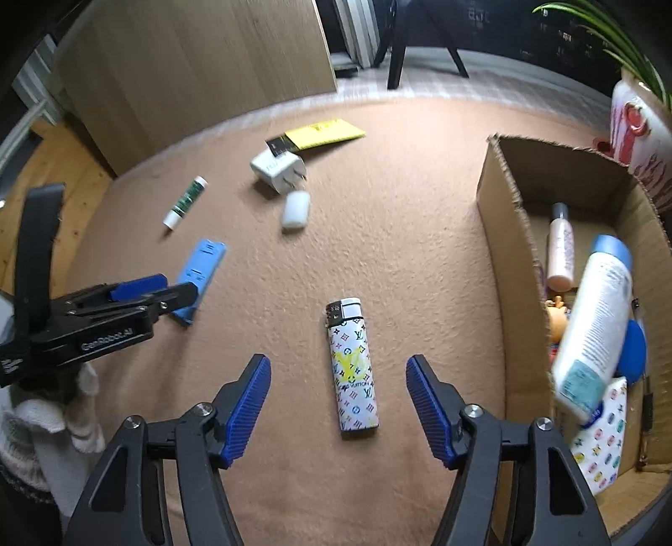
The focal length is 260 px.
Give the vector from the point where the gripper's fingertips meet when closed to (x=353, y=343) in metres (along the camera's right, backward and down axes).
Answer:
(0.009, -0.025, -0.006)

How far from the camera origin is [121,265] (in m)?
0.269

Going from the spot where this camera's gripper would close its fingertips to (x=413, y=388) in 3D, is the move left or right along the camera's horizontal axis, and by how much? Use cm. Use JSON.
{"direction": "right", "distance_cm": 3.2}

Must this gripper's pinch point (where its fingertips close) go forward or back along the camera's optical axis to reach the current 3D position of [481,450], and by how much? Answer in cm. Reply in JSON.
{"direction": "back", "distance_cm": 7.5}

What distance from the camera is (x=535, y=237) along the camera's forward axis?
6.02 inches

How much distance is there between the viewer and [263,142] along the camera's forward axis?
0.905ft

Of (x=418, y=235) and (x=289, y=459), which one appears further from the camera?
(x=418, y=235)

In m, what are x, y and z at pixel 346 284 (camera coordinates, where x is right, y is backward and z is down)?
(0.006, -0.182, -0.005)

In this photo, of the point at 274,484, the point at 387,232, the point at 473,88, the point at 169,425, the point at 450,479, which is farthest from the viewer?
the point at 473,88

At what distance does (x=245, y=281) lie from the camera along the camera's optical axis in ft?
0.664

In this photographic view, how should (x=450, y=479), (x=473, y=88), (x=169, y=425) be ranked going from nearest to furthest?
(x=169, y=425), (x=450, y=479), (x=473, y=88)

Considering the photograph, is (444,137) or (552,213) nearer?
(552,213)

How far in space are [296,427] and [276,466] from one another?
0.034 metres

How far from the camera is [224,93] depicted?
0.296 metres

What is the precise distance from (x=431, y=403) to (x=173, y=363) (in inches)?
8.30

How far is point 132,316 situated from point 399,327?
16.4 cm

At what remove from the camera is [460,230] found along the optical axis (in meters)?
0.176

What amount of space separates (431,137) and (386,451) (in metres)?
0.277

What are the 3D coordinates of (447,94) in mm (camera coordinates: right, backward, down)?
(151, -254, -270)

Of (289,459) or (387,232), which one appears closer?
(289,459)

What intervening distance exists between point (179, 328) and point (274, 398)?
0.115m

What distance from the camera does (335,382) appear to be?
0.152m

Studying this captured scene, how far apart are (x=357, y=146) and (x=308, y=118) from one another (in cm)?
10.2

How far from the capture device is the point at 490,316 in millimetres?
150

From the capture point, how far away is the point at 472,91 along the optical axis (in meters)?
0.251

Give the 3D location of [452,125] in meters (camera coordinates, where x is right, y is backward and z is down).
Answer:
(0.126, -0.222, -0.182)

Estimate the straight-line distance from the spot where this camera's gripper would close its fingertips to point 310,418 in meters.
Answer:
0.054
